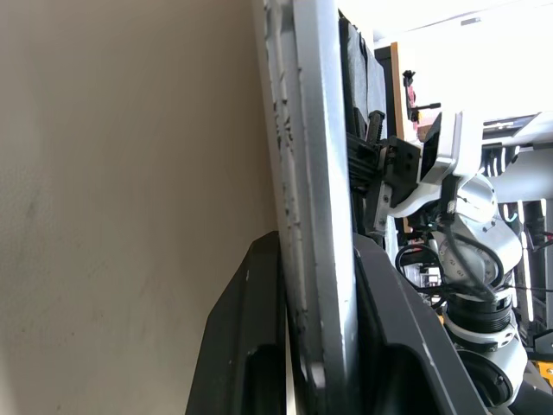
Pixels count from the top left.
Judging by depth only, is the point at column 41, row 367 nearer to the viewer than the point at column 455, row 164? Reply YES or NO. YES
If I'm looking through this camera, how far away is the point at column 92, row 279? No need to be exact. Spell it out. eleven centimetres
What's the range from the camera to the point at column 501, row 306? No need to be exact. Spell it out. thirty centimetres
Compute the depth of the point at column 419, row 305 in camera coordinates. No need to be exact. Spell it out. seven centimetres
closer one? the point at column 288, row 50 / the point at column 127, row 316 the point at column 288, row 50
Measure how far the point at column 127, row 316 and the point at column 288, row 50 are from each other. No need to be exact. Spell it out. ten centimetres
